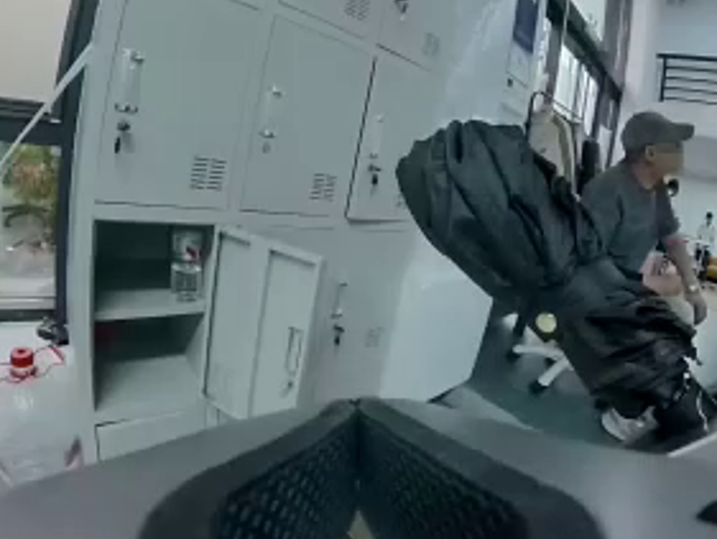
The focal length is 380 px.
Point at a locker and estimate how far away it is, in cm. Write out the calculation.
Pixel: (315, 83)
Edges: (287, 210), (323, 35)
Span in pixels = sqrt((323 - 287)**2 + (210 - 35)**2) = 179 px
Actual span ~ 42.8 cm
Distance = focal length * actual span / span in pixels = 380 * 42.8 / 179 = 90.9 cm
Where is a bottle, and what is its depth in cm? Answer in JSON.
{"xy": [29, 445], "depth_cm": 76.3}
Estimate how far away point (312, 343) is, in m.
0.740
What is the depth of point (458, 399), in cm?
151.3
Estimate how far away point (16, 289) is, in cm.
120.5
